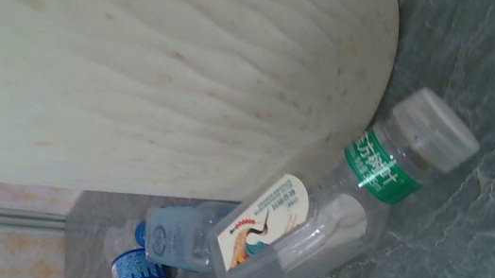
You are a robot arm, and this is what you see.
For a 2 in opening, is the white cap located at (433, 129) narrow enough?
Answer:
Yes
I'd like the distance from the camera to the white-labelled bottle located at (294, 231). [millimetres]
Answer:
It's roughly 202 mm from the lens.
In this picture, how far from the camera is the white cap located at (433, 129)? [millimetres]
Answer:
164 mm, roughly.
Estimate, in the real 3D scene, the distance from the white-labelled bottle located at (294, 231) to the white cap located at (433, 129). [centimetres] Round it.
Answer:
Best guess: 8 cm.
